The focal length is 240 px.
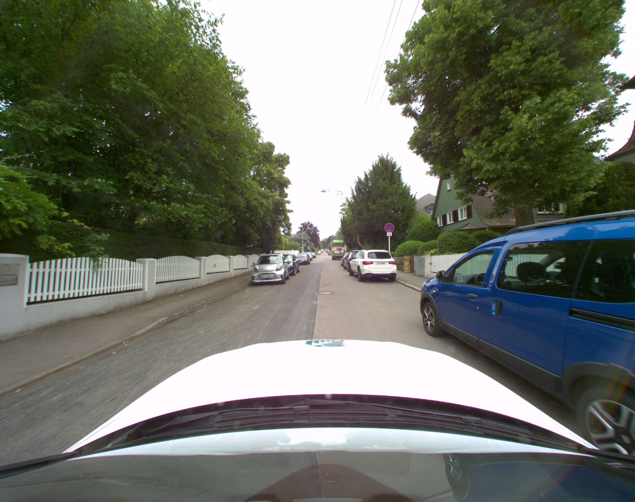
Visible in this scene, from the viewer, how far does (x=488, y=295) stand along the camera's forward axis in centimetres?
284

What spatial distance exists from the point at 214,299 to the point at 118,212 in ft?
14.6

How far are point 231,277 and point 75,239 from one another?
9.07 metres

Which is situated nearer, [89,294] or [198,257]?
[89,294]

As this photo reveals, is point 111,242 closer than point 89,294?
No

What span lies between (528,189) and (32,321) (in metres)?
16.8

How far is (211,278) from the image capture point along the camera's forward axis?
12206mm

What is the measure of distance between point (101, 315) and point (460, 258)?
8159mm

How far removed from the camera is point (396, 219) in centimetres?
2495

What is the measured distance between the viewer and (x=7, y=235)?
4610 millimetres

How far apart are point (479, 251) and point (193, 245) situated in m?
11.4

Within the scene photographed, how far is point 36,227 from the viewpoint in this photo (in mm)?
5080

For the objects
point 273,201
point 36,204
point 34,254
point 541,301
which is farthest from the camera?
point 273,201

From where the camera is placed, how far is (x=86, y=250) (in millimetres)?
6167

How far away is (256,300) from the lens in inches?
306

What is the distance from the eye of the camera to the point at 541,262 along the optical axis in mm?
3692

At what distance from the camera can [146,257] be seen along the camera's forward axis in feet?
27.3

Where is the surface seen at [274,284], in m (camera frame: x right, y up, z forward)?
(-2.36, -1.72, 11.73)

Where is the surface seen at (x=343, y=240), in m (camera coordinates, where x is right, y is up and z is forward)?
(4.02, 1.75, 44.02)

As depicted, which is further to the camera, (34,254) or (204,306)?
(204,306)

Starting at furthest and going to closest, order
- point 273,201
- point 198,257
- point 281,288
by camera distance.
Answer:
point 273,201 > point 198,257 > point 281,288

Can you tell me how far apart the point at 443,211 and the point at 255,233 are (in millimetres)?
17676

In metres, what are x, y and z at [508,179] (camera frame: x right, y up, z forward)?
(7.19, 2.68, 9.15)
